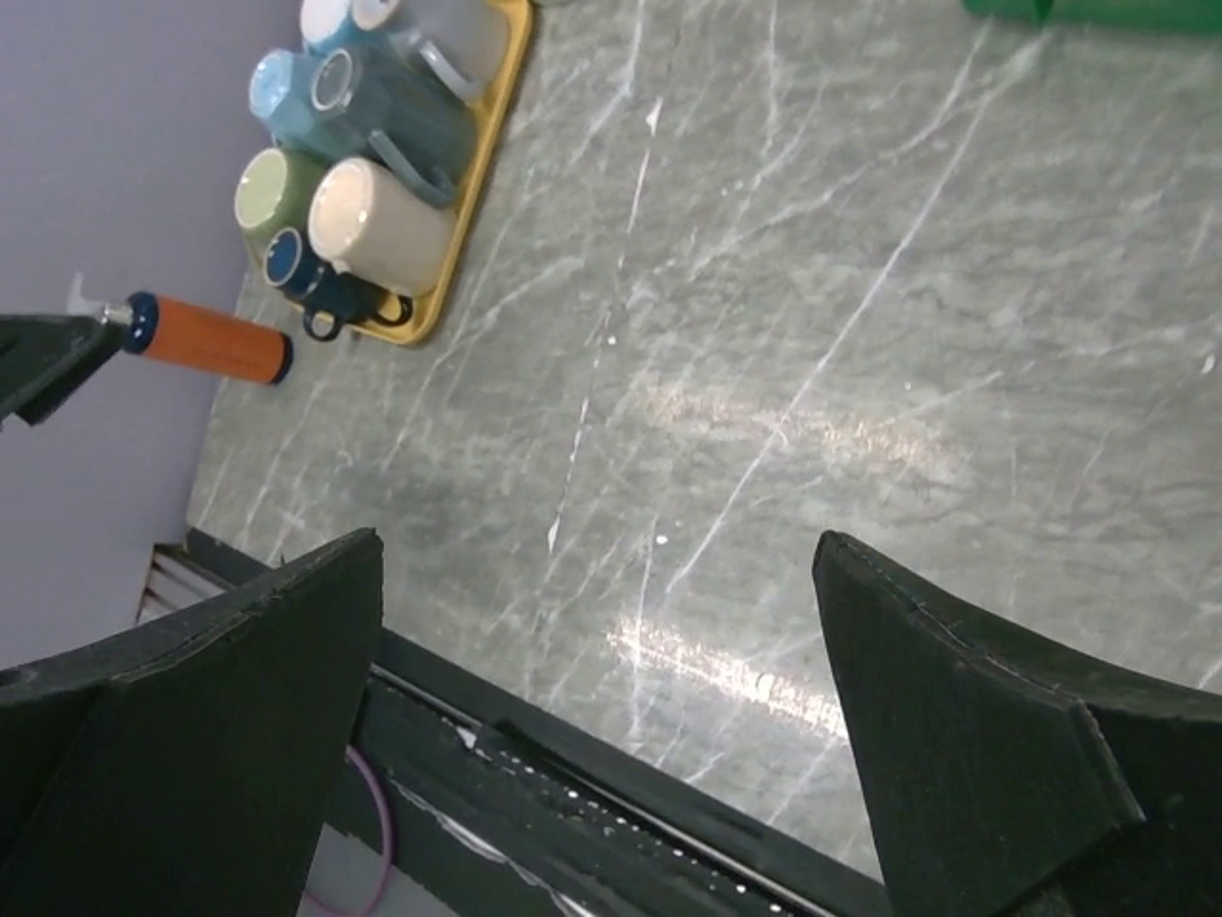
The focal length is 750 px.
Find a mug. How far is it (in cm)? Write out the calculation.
Position in the image: (375, 230)
Endpoints: (314, 201), (446, 251)
Size in the image = √((446 − 314)² + (251 − 201)²) = 141 px
Real size ≈ 10.8 cm
Depth = focal length × real size ÷ size in the image = 750 × 10.8 ÷ 141 = 57.4 cm
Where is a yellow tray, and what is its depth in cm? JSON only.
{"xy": [489, 109], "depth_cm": 61.3}
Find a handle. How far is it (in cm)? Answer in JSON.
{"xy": [440, 191], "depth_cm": 58.9}
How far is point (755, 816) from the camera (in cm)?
41.4
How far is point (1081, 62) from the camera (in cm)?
37.6
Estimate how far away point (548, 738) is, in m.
0.506
